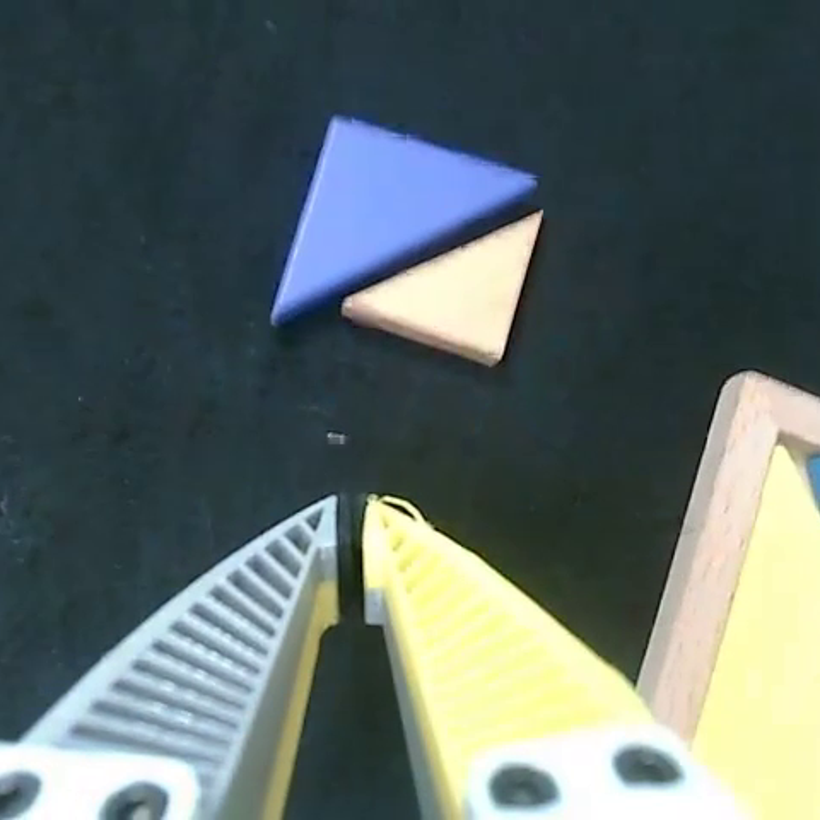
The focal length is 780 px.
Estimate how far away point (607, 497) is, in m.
0.17
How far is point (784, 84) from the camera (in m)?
0.20
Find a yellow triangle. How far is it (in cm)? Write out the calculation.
Pixel: (453, 303)
Edges: (439, 257), (486, 363)
Apparent size = √((486 − 439)² + (363 − 257)²) = 116 px
Actual size ≈ 2.5 cm
Depth = focal length × actual size / apparent size = 780 × 2.5 / 116 = 16.8 cm
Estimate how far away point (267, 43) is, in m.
0.18
